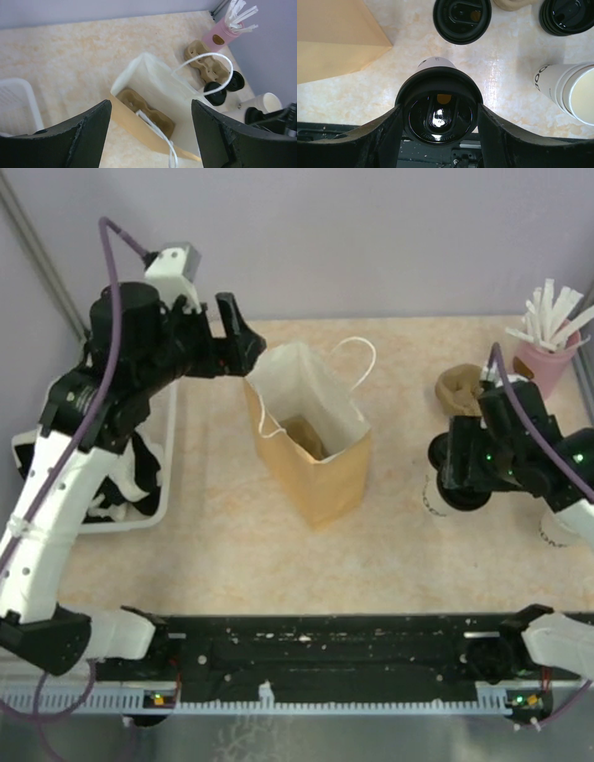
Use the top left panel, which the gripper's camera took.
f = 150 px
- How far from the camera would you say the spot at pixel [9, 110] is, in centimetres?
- 42.6 centimetres
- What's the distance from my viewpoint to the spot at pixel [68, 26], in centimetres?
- 56.7 centimetres
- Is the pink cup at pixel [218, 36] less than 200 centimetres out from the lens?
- Yes
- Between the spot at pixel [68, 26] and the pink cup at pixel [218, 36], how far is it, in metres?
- 0.614 metres
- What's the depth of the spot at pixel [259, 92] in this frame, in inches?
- 30.1 inches
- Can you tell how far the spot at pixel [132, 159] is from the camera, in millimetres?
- 485 millimetres
